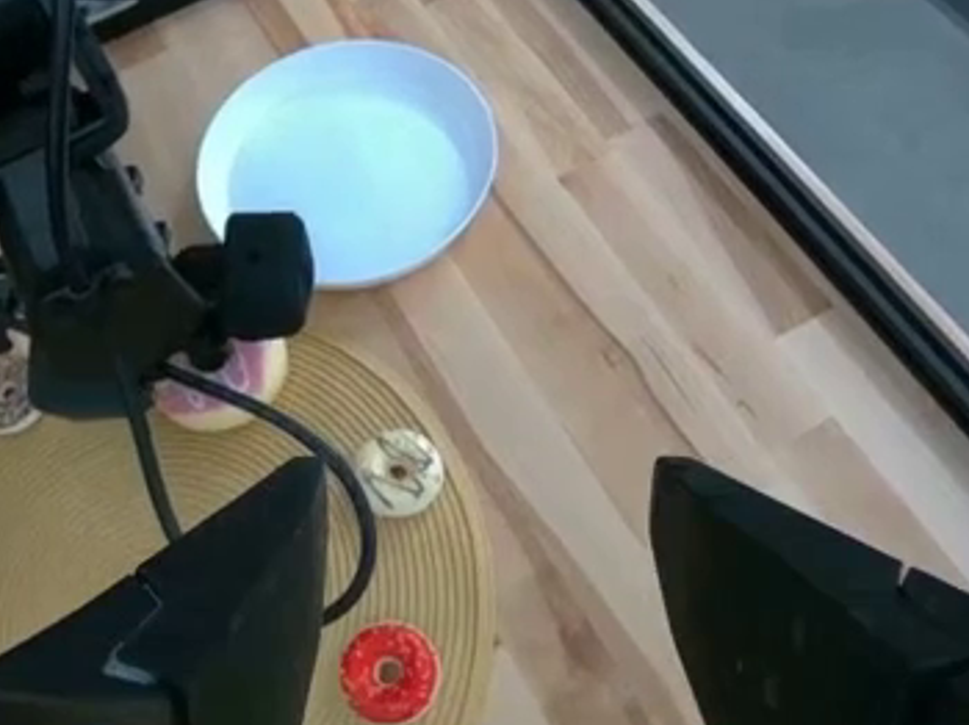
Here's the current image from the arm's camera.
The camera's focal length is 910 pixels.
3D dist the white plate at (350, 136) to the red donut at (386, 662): 35 centimeters
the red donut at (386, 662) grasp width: 5 centimeters
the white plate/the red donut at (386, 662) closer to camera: the red donut
